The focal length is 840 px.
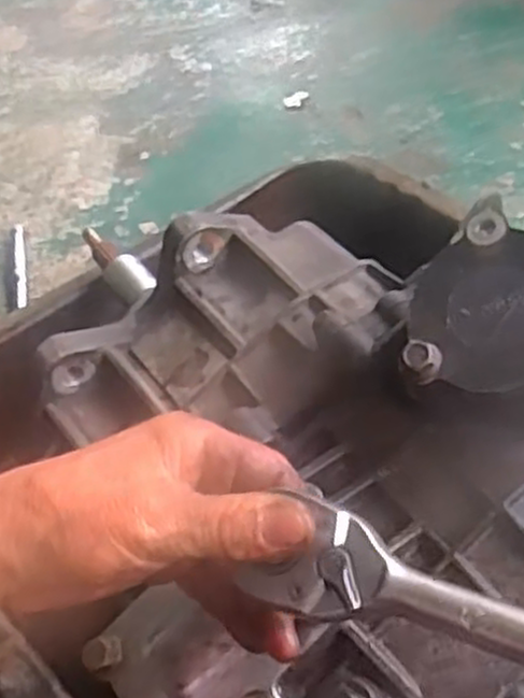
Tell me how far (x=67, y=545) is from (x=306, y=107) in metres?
0.75

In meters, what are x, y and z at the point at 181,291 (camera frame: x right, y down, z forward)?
(-0.042, -0.031, 0.475)

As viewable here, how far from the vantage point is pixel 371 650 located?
345 mm

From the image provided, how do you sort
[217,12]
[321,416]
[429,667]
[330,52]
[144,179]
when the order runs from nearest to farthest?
[429,667], [321,416], [144,179], [330,52], [217,12]

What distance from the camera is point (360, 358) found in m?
0.40

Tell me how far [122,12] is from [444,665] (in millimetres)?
1029

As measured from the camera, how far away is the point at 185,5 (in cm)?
114.5

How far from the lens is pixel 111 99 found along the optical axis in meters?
1.00

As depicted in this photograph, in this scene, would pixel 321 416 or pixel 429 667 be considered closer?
pixel 429 667

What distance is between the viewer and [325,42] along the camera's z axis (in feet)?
3.42

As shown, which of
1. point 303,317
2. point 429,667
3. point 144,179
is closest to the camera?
point 429,667

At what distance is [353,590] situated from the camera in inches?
10.90

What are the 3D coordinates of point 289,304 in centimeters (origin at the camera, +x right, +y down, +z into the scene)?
(1.6, -2.3, 44.9)

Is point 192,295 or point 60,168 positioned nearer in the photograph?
point 192,295

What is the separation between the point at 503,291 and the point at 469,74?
682 millimetres

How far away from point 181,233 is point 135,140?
50.7cm

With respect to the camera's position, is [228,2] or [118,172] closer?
[118,172]

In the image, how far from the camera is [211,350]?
46.3cm

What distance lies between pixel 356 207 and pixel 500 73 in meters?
0.38

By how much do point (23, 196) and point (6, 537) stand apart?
65.1 cm

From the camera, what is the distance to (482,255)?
35.5cm

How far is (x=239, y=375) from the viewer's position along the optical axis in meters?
0.44

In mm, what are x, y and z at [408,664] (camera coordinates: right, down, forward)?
(61, 132, 344)
